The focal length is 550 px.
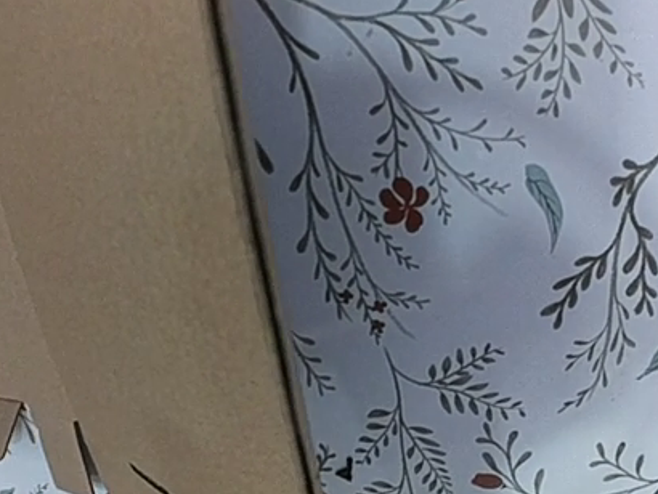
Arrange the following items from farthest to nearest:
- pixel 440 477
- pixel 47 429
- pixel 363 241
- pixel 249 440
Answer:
pixel 47 429 → pixel 440 477 → pixel 363 241 → pixel 249 440

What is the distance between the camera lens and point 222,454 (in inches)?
5.15

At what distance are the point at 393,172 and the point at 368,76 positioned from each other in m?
0.027

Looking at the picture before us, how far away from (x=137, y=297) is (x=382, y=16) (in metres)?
0.096

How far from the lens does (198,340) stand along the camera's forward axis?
123 millimetres

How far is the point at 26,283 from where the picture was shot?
17.7 centimetres

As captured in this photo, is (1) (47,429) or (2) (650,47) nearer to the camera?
(2) (650,47)

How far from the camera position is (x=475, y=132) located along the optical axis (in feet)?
0.454

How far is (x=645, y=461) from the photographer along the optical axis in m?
0.162

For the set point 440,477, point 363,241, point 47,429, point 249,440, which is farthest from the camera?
point 47,429

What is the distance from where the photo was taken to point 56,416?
0.194 metres

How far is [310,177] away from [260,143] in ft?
0.054

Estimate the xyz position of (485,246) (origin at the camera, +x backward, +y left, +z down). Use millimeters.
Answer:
(-148, -43, 0)

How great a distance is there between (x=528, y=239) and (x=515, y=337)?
30mm

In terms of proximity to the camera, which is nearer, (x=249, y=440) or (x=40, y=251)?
(x=249, y=440)

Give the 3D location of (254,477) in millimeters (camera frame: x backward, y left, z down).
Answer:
(-124, 18, 56)

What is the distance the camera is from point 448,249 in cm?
15.0

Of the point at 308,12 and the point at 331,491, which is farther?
the point at 331,491

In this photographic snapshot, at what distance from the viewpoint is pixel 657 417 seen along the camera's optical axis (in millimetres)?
156

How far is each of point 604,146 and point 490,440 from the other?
3.89 inches

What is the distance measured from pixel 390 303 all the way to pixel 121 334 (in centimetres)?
7.8

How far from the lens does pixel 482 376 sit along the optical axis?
160mm

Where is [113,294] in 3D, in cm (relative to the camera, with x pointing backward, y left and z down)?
(-14.1, 5.9, 1.3)
